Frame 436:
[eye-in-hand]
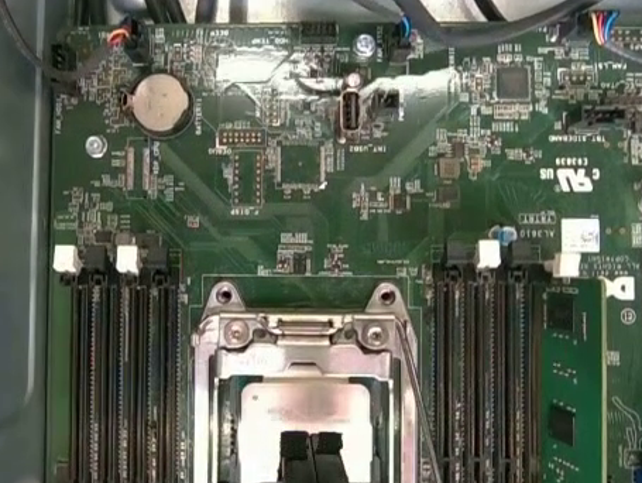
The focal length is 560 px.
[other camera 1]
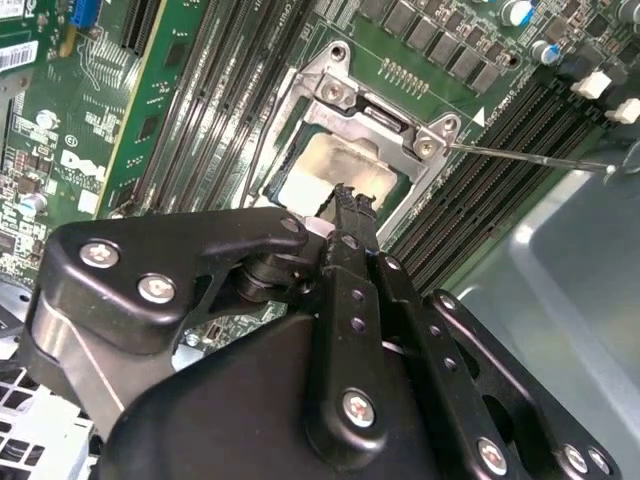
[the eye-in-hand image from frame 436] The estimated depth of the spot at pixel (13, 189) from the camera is 17.1 centimeters.
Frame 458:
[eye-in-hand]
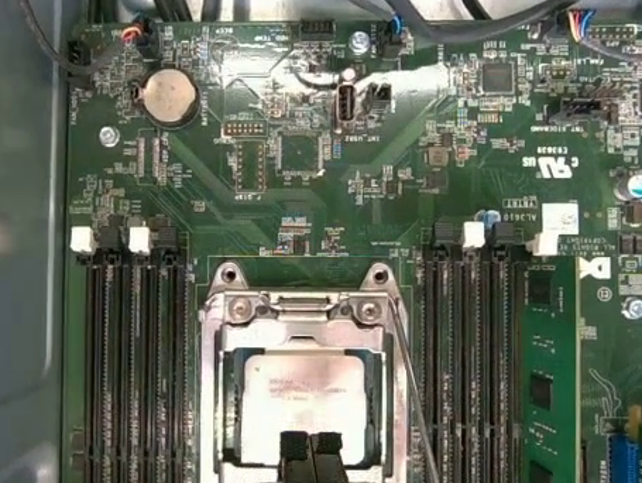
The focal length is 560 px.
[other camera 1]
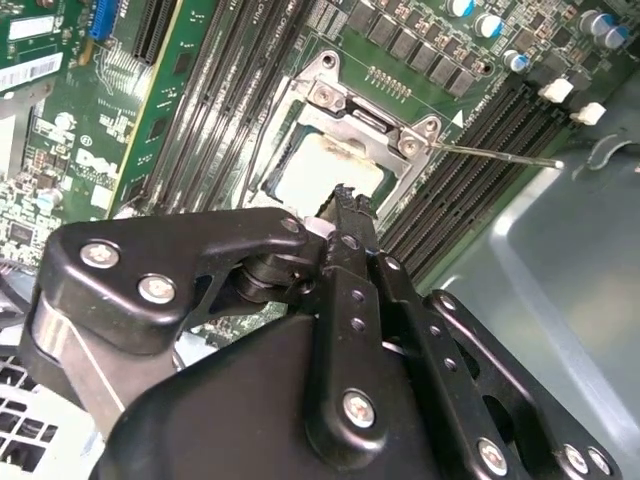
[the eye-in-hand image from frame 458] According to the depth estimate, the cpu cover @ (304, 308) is 20.1 centimeters from the camera.
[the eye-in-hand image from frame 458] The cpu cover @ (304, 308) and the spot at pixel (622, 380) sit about 11.9 centimeters from each other.
